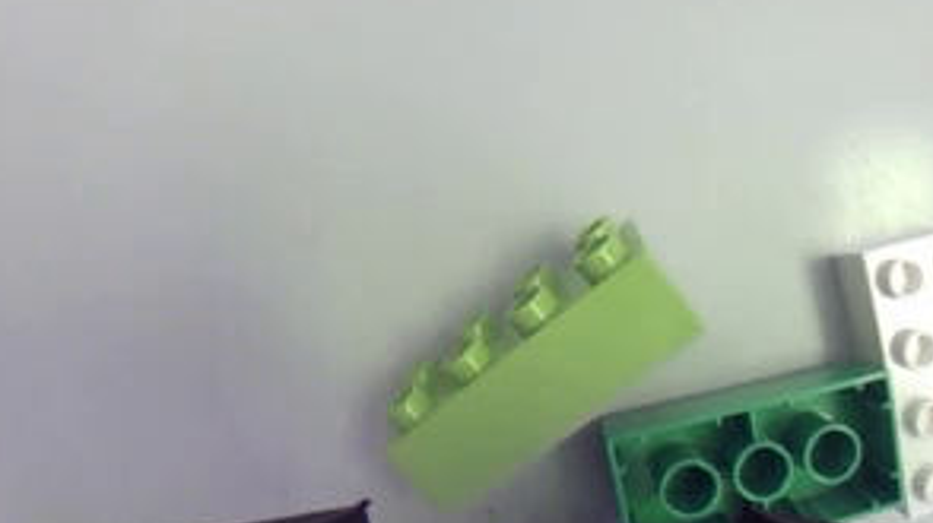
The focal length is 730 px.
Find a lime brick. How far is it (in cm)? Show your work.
Location: (544, 362)
Edge pixels: (398, 469), (660, 268)
Apparent span = sqrt((660 - 398)^2 + (469 - 268)^2) = 330 px
Physical span ≈ 6.5 cm
Depth = focal length * physical span / apparent span = 730 * 6.5 / 330 = 14.4 cm
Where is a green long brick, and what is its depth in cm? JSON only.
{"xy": [766, 464], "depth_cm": 15.1}
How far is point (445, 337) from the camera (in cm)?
16.7
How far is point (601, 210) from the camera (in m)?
0.164
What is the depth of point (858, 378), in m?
0.144
